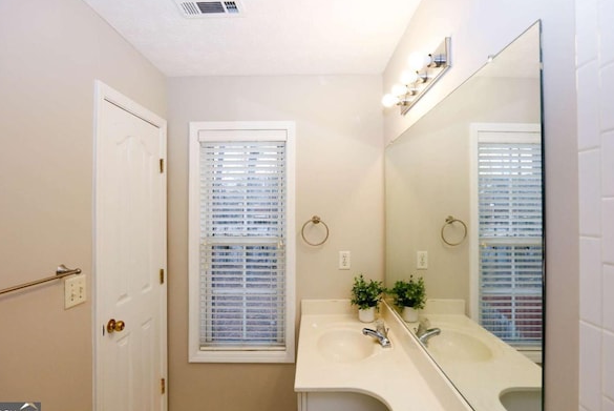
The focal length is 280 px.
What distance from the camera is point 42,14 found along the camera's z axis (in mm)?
1073

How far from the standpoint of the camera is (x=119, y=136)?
4.95 feet

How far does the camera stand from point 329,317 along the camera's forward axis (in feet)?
6.32

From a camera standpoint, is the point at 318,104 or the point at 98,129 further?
the point at 318,104

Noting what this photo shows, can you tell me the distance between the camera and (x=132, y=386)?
1666 millimetres

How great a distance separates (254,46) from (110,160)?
3.27 feet

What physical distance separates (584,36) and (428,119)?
710 millimetres

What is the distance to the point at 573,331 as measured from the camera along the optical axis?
557 mm

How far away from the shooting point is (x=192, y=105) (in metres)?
2.00

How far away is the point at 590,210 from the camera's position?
515 mm

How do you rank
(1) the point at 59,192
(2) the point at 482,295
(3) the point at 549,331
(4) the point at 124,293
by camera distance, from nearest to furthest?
1. (3) the point at 549,331
2. (2) the point at 482,295
3. (1) the point at 59,192
4. (4) the point at 124,293

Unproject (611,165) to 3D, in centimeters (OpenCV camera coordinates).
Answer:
(51, -7, 47)

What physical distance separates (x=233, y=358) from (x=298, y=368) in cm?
86

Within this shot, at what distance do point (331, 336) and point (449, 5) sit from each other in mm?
1731

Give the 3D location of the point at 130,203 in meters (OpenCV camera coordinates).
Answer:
(-0.99, -0.01, 1.61)

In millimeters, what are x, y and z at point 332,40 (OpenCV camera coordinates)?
(142, -922, 1571)

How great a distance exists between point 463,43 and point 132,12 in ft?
4.83

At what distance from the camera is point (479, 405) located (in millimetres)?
867

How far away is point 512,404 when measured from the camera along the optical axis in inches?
28.2

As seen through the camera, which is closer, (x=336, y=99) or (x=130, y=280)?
(x=130, y=280)

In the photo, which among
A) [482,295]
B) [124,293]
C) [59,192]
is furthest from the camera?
[124,293]

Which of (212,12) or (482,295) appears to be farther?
(212,12)

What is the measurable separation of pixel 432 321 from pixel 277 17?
157 centimetres
